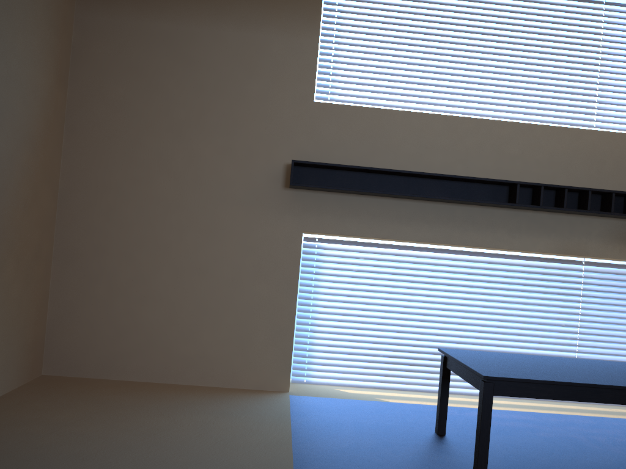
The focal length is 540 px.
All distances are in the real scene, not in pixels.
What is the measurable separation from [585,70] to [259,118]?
3.19 m

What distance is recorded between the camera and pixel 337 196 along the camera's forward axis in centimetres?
473

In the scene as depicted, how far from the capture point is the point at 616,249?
4.87 m

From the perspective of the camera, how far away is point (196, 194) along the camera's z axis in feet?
15.3

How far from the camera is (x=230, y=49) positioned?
4.68 meters

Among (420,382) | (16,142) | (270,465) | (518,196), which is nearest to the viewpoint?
(270,465)

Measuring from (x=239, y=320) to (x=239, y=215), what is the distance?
91cm

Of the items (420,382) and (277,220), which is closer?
(277,220)

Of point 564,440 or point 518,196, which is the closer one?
point 564,440

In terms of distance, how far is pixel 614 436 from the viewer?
4180 mm

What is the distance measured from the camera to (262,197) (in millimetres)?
4686

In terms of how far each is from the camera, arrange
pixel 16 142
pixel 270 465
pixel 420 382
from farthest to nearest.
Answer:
pixel 420 382 > pixel 16 142 > pixel 270 465

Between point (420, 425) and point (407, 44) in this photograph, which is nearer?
point (420, 425)

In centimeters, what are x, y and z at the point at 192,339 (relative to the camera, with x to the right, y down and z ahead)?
(-104, 78, 465)

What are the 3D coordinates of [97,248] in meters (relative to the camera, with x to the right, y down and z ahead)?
(-1.83, 0.00, 4.60)

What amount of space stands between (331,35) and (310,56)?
1.74 feet

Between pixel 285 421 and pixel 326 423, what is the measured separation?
297mm

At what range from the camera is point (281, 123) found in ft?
15.4

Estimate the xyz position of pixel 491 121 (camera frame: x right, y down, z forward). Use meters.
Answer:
(1.59, -1.13, 4.81)

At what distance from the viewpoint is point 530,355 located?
396 centimetres

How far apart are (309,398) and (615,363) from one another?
2.35 m

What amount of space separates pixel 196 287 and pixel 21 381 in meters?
1.51

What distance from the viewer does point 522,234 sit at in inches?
190
